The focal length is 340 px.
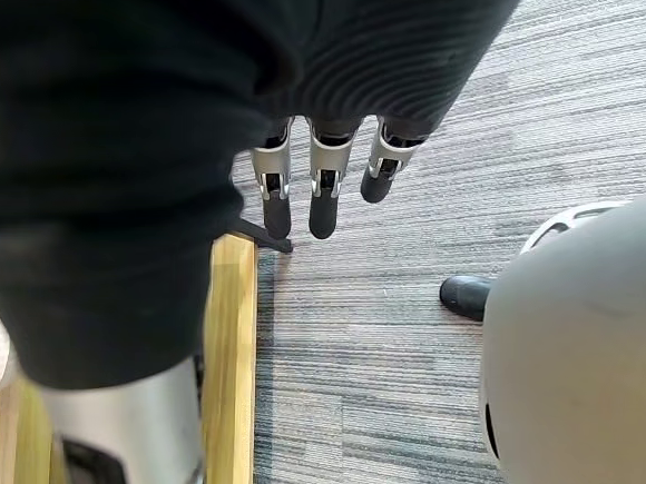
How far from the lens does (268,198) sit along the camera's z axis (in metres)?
0.153

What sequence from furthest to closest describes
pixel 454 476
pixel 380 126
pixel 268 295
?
1. pixel 268 295
2. pixel 454 476
3. pixel 380 126

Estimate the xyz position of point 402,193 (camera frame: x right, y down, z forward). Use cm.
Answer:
(13.7, -8.5, 59.5)

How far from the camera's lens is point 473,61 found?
7.4 centimetres

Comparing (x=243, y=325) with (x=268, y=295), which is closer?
(x=243, y=325)

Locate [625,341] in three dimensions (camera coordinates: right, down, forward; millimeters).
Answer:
(113, 37, 130)

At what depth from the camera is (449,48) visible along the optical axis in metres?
0.064

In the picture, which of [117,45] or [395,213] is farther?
[395,213]

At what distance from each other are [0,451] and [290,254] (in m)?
0.476

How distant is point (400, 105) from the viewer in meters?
0.080

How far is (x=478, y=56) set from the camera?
7.4 centimetres

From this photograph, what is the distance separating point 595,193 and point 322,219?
495 mm

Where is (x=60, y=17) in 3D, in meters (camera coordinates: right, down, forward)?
(-0.026, -0.023, 0.032)

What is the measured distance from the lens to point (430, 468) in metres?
0.513

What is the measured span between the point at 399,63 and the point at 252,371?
1.832 feet

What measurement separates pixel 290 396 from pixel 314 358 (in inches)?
3.35

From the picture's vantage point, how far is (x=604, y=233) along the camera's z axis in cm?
14.8

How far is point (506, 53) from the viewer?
56.9 centimetres

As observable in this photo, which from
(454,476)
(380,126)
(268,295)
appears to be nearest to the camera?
(380,126)

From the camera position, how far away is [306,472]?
1.886 ft

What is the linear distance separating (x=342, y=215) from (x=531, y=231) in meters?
0.296

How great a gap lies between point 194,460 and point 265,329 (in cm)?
60.5

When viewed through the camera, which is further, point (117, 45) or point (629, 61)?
point (629, 61)
